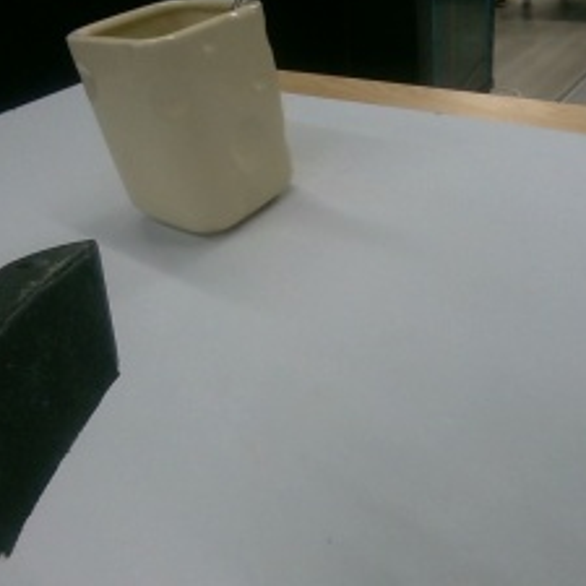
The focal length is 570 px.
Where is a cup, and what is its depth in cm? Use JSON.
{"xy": [173, 58], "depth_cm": 25.7}
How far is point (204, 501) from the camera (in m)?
0.184
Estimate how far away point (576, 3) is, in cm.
348.9
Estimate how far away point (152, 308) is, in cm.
27.2
